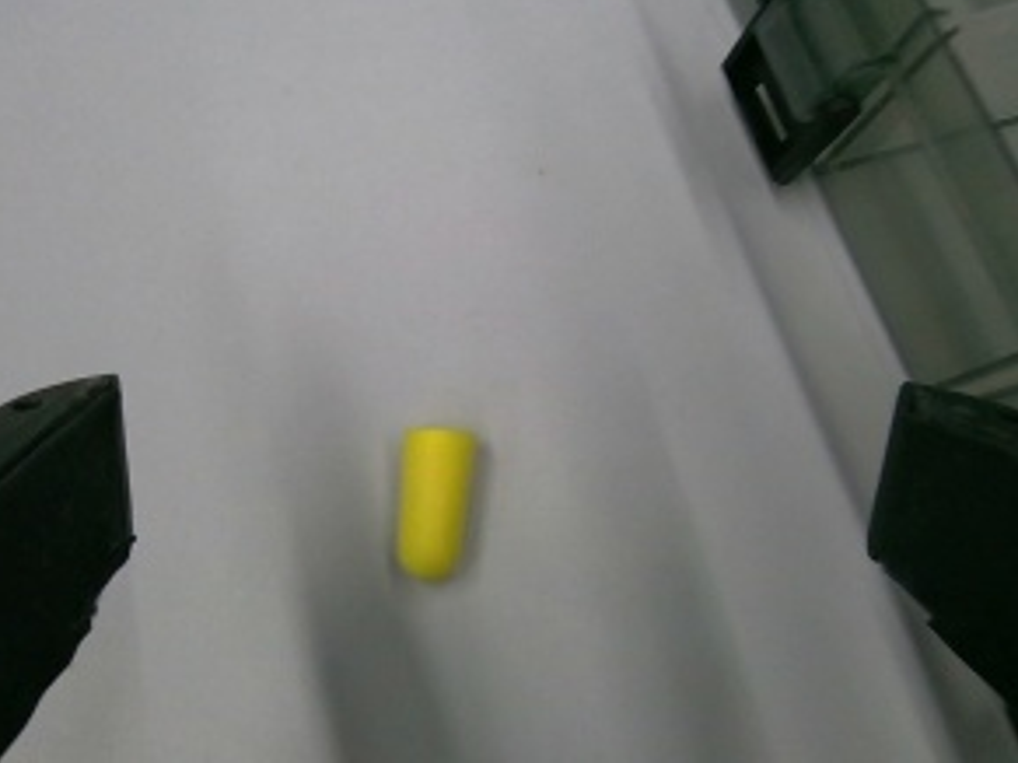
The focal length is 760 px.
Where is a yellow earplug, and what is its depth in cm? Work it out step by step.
Pixel: (435, 481)
Edge pixels: (431, 579), (439, 429)
Size in pixels = sqrt((439 - 431)**2 + (579 - 429)**2) = 150 px
True size ~ 2.4 cm
Distance = focal length * true size / size in pixels = 760 * 2.4 / 150 = 12.2 cm
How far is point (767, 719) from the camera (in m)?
0.12
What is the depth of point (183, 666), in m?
0.12
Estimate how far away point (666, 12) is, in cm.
15.8
